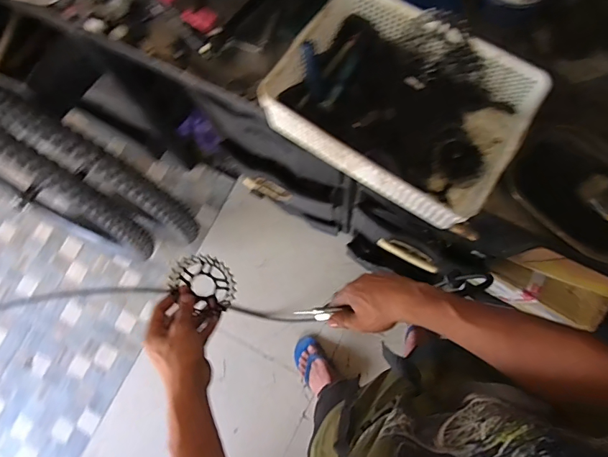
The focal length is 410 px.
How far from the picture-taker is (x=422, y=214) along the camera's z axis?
1.837 ft

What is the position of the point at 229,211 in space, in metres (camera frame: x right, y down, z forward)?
(-0.272, -0.061, 1.496)

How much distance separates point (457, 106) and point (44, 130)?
80.5 cm

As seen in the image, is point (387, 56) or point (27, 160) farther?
point (27, 160)

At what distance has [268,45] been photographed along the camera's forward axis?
674 millimetres

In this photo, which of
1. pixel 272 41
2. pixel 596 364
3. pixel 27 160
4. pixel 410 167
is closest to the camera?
pixel 596 364

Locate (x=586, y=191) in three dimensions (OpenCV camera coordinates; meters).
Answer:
(0.404, -0.053, 0.571)

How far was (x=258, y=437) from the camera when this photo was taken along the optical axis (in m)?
1.360

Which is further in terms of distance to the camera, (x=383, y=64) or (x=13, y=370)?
(x=13, y=370)

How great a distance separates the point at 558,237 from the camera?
559 mm

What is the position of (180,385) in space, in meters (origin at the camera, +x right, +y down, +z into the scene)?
(-0.143, 0.182, 0.480)

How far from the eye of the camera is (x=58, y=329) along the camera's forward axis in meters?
1.473

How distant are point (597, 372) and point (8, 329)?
1.745 m

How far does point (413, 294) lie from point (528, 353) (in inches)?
5.44

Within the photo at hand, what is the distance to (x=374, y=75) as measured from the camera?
64.0 cm

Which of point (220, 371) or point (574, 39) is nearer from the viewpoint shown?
point (574, 39)

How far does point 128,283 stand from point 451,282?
3.764 feet

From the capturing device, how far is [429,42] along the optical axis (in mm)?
604

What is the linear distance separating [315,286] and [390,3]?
1.004 metres

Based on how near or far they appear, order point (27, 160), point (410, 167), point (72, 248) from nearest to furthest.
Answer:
point (410, 167) < point (27, 160) < point (72, 248)

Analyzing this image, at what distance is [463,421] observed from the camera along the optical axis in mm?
354

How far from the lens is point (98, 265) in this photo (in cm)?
148.7

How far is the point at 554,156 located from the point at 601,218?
5.00 inches
